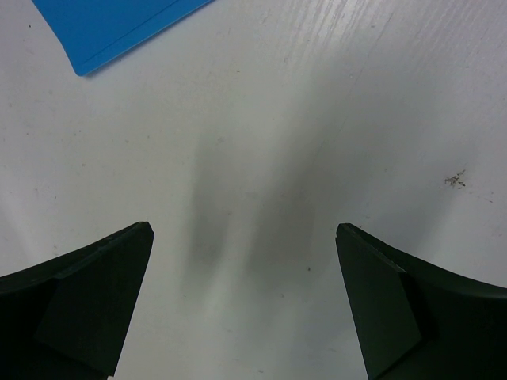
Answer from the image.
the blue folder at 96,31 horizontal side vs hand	Left.
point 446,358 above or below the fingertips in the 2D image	Below.
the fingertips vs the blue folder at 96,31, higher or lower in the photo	Lower.
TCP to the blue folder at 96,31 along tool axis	9.7cm.
